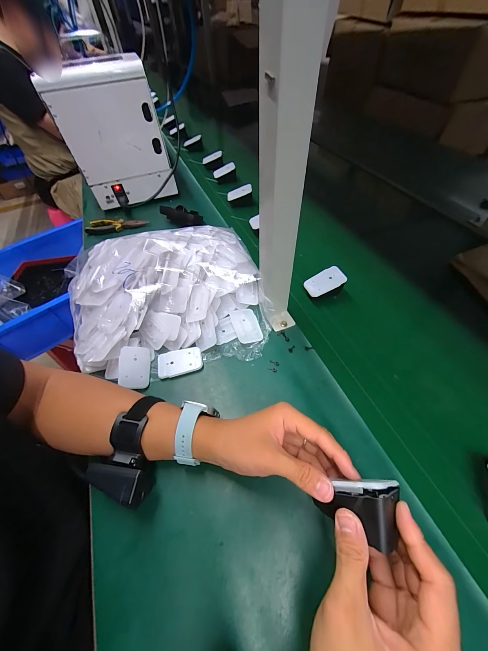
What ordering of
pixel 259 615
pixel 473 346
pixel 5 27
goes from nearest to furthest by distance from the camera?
pixel 259 615 → pixel 473 346 → pixel 5 27

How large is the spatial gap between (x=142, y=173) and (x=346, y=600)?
2.745 feet

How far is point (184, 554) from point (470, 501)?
324 millimetres

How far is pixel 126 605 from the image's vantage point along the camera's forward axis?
0.244 metres

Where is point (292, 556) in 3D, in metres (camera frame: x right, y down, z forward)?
(0.050, 0.239, 0.259)

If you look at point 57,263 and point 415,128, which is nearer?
point 57,263

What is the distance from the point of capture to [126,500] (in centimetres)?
24.8

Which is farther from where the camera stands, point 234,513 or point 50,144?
point 50,144

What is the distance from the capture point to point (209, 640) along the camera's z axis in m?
0.226

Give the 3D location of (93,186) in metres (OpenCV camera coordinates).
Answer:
(-0.386, -0.357, 0.640)

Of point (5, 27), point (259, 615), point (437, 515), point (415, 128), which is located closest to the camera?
point (259, 615)

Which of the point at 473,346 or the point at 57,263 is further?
the point at 57,263

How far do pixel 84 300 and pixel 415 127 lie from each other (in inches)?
62.29

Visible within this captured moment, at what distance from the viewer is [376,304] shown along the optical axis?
0.450 m

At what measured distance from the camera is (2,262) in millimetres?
856

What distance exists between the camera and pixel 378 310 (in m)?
0.441

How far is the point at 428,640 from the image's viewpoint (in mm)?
151

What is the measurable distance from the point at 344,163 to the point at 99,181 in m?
1.005

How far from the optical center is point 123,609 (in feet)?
0.796

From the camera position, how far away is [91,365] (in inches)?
15.26

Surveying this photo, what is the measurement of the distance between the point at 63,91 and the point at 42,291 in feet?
2.075

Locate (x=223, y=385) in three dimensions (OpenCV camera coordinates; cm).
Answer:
(-3.1, 8.9, 37.2)

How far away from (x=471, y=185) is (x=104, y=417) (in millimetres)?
1187
